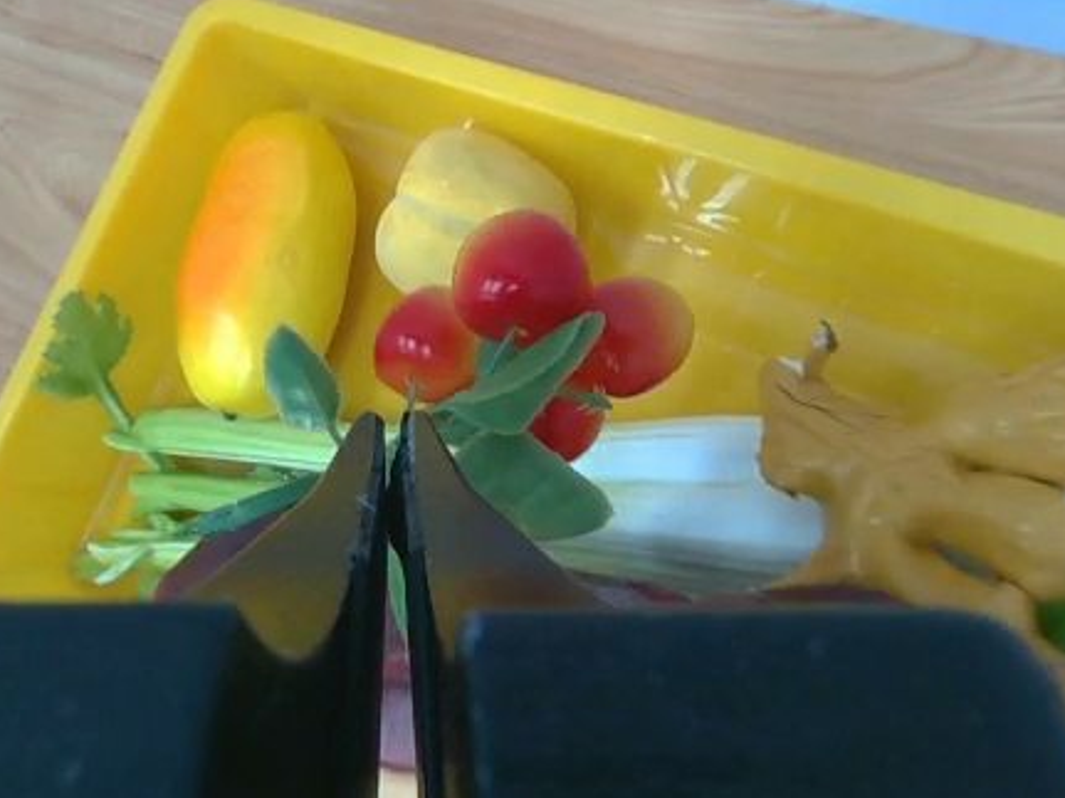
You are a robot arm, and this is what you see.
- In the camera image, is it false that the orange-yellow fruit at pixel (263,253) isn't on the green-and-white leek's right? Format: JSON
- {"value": "no"}
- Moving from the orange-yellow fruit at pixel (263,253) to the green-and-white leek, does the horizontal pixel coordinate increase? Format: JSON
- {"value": "yes"}
